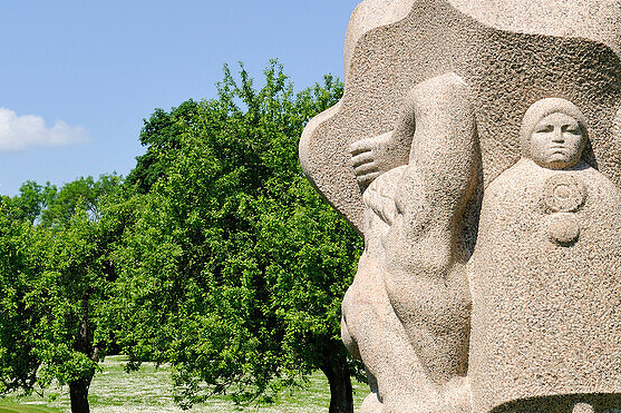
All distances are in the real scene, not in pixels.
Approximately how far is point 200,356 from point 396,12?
1364 cm

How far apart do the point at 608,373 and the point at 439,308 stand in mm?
1478

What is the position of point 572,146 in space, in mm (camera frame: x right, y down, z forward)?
(2120, -491, 7521)

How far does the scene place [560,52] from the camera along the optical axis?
7.50 metres

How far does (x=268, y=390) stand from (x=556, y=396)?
3386 centimetres

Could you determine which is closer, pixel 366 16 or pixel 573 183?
pixel 573 183

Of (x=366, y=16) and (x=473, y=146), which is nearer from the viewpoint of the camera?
(x=473, y=146)

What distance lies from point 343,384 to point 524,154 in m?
15.5

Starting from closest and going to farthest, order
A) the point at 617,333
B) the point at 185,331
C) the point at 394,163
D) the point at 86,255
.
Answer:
the point at 617,333 → the point at 394,163 → the point at 185,331 → the point at 86,255

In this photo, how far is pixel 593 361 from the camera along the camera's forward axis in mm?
7059

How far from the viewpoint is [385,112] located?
9207 millimetres

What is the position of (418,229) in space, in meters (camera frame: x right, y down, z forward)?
(0.90, 0.19, 7.87)

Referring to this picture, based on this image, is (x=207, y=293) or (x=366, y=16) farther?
(x=207, y=293)

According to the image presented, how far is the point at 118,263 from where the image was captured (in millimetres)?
26028

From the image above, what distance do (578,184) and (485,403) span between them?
1.89 metres

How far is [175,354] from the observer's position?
21794 millimetres

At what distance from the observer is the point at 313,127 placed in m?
9.97

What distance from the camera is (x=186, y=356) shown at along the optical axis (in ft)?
71.0

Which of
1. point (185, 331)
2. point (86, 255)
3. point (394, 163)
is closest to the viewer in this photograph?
point (394, 163)

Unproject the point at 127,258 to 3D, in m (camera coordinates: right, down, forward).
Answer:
(-4.59, 1.34, 24.84)

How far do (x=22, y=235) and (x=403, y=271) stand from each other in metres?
19.4

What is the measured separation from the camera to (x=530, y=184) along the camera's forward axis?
7.45 m

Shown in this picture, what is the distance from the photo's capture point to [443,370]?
7887mm
